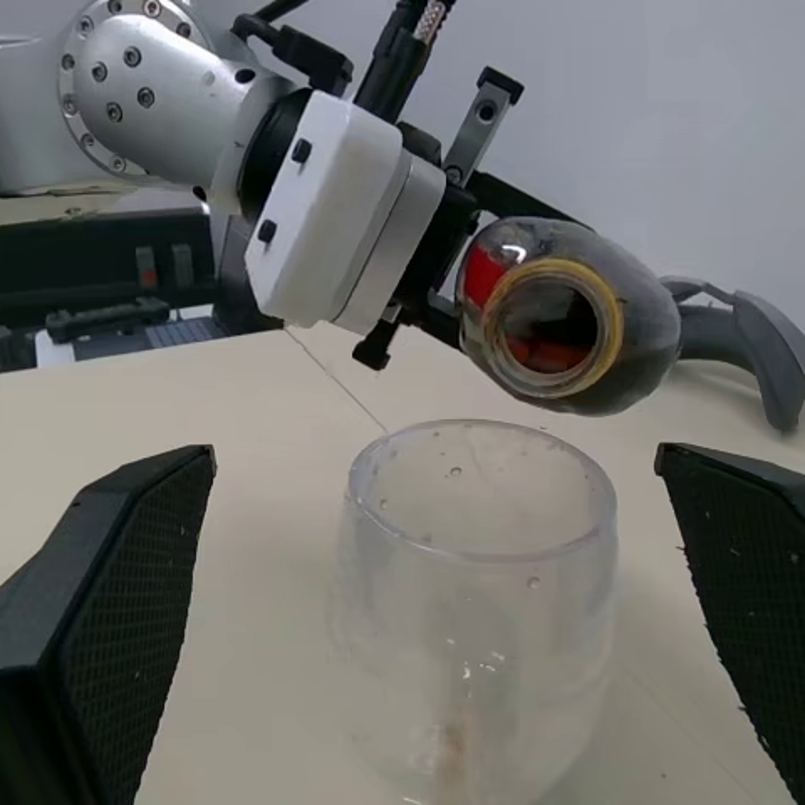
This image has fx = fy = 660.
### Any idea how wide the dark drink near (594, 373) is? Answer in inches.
1.6

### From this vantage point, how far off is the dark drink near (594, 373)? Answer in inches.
5.6

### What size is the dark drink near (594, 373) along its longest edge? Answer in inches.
2.3

